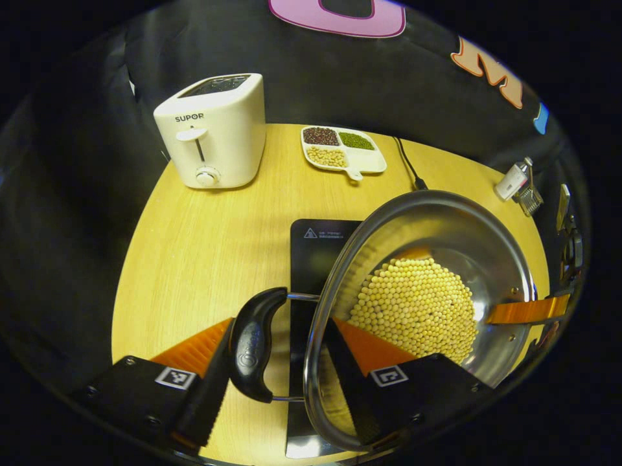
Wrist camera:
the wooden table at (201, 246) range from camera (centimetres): 23
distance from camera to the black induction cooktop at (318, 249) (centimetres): 20
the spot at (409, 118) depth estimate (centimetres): 37
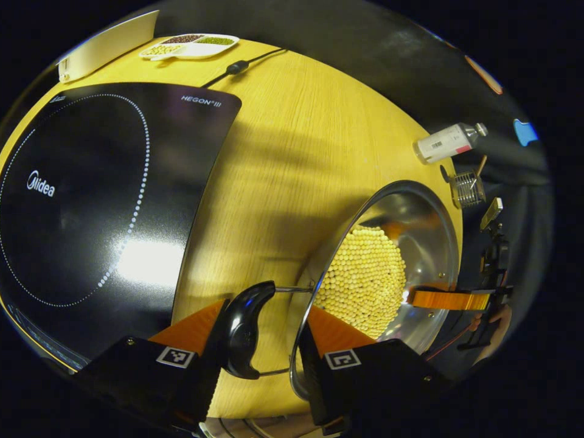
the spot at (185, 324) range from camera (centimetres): 9
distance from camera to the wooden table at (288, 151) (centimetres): 19
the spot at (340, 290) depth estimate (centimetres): 19
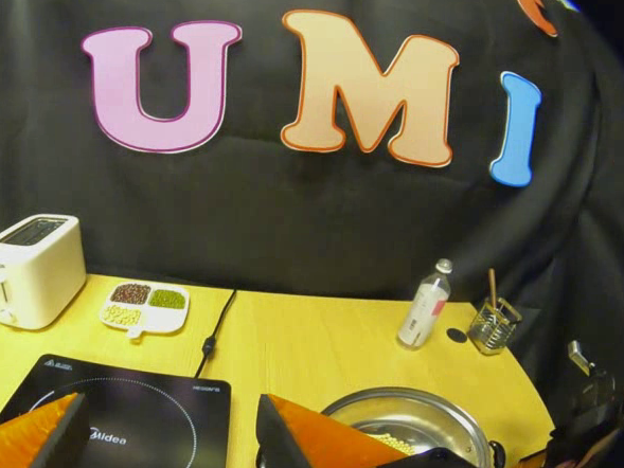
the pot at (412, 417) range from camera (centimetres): 38
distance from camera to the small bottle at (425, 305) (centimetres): 57
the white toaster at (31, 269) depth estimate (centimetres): 35
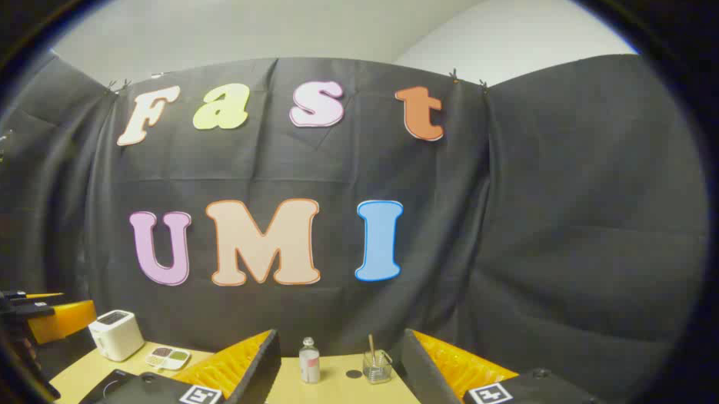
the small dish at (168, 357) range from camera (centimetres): 48
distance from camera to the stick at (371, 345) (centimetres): 65
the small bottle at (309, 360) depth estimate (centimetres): 54
